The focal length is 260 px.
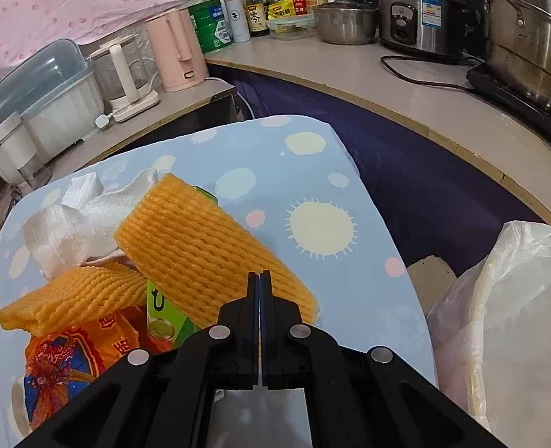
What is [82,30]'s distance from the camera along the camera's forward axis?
1.494 feet

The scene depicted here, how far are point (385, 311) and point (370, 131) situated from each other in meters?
0.371

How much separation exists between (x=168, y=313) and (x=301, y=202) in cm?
16.7

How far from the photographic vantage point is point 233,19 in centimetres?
65.7

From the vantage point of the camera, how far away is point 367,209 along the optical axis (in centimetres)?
25.3

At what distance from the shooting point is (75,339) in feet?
0.326

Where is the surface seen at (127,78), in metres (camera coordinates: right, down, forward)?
(-0.362, -0.360, 0.495)

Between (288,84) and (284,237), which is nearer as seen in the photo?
(284,237)

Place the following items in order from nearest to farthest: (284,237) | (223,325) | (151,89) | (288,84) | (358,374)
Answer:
(358,374), (223,325), (284,237), (288,84), (151,89)

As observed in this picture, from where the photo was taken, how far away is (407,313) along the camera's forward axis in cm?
18.3

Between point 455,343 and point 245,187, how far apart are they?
0.254m

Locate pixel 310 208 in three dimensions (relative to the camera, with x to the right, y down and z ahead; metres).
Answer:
(0.035, -0.015, 0.257)

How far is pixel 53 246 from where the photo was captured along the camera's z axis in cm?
14.7

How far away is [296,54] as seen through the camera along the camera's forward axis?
52.7 centimetres

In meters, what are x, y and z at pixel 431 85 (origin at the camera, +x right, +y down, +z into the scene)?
(0.282, -0.241, 0.353)

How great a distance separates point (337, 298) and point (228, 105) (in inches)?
22.52

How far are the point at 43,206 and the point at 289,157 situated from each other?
436 millimetres

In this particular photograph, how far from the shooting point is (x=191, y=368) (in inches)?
2.39

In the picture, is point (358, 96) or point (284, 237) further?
point (358, 96)

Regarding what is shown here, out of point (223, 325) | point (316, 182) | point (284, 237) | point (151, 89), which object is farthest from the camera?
point (151, 89)

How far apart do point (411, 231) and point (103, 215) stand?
0.543 m

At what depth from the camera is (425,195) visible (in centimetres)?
42.5
